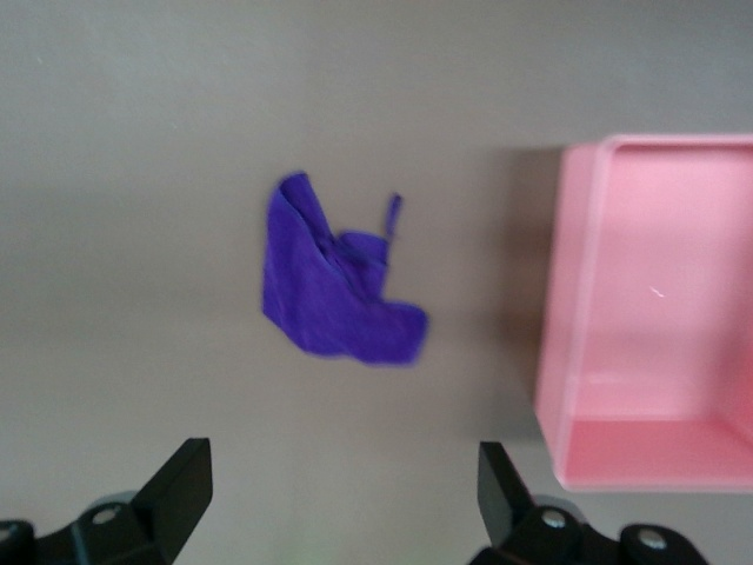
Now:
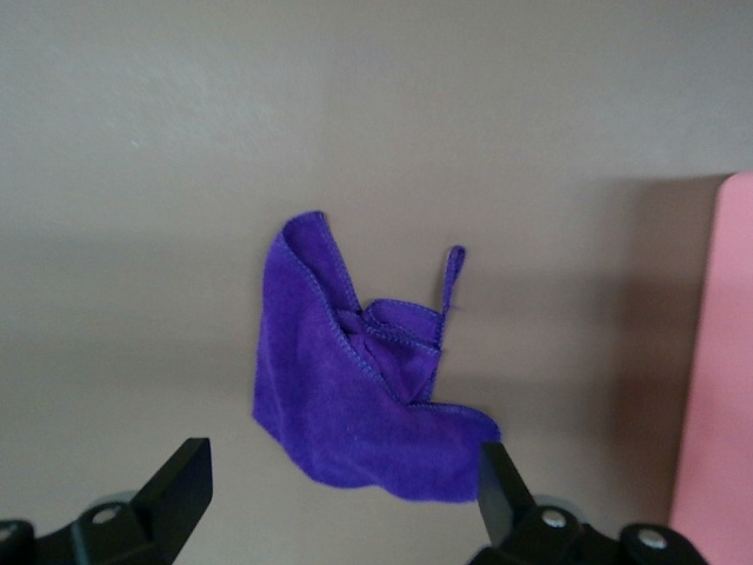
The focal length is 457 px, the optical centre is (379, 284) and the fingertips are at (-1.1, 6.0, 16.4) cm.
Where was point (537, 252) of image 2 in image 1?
[447, 198]
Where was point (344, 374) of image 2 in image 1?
[323, 280]
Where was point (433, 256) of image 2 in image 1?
[380, 200]
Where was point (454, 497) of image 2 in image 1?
[399, 362]
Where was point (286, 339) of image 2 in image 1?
[283, 259]
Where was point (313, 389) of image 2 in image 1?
[303, 290]
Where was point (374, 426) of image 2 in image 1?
[344, 314]
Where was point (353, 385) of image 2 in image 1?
[330, 287]
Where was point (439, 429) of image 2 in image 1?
[387, 317]
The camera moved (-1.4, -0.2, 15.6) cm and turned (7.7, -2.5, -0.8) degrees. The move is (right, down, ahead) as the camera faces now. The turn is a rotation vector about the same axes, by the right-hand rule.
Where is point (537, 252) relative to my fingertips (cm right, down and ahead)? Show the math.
Same point in image 1: (447, 198)
Lens distortion: small
Corrected for the turn = (447, 198) rotated by (-7.7, 2.5, 0.8) degrees = (467, 261)
Shift in x = 467 - 537 = -70 px
Pixels from centre = 467 - 379 = 88 px
Depth = (focal length · move right - pixels from centre · move ahead) / shift = (457 · (-1.4) - 88 · 15.6) / (-70) = (-639.8 - 1372.8) / (-70) = -2012.6 / (-70) = 28.8 cm
Right of the camera = (x - centre x) · depth / focal length = (537 - 379) · 28.8 / 457 = 10.0 cm
Down from the camera = (y - centre y) · depth / focal length = (252 - 284) · 28.8 / 457 = -2.0 cm
From the fingertips = (right, down, depth) - fingertips = (10.0, -2.0, 28.8) - (-1.1, 6.0, 16.4) = (11.1, -8.0, 12.4) cm
Would closing now pinch that exact spot? no
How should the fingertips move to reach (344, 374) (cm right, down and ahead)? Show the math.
Same point in image 1: (323, 280)
Lens distortion: small
Corrected for the turn = (323, 280) rotated by (-7.7, 2.5, 0.8) degrees = (342, 341)
Shift in y = 341 - 374 = -33 px
Pixels from centre = 341 - 284 = 57 px
Depth = (focal length · move down - pixels from centre · move ahead) / shift = (457 · (-0.2) - 57 · 15.6) / (-33) = (-91.4 - 889.2) / (-33) = -980.6 / (-33) = 29.7 cm
Right of the camera = (x - centre x) · depth / focal length = (344 - 379) · 29.7 / 457 = -2.3 cm
Down from the camera = (y - centre y) · depth / focal length = (374 - 284) · 29.7 / 457 = 5.8 cm
From the fingertips = (right, down, depth) - fingertips = (-2.3, 5.8, 29.7) - (-1.1, 6.0, 16.4) = (-1.2, -0.2, 13.3) cm
Would closing now pinch that exact spot? no
